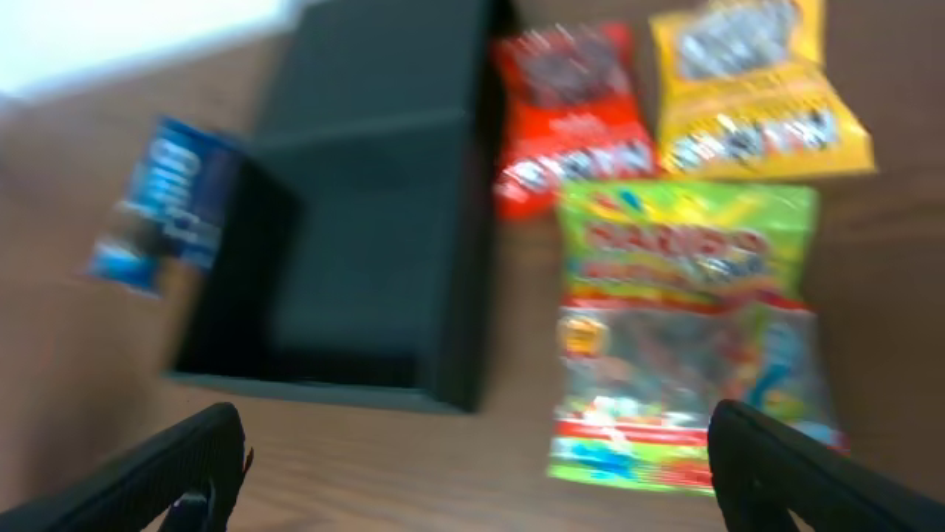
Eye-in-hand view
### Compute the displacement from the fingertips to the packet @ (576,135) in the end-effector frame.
74 mm to the right; 14 mm up; 270 mm forward.

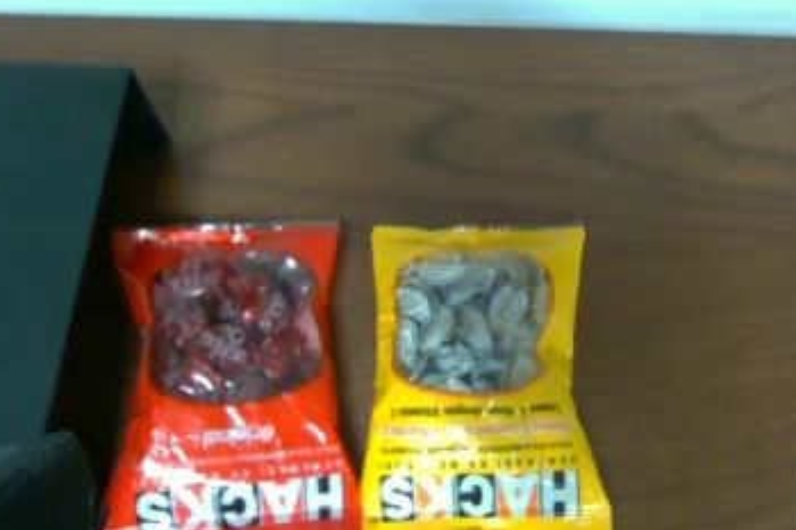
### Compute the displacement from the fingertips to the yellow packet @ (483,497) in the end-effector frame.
19 mm to the right; 179 mm down; 177 mm forward.

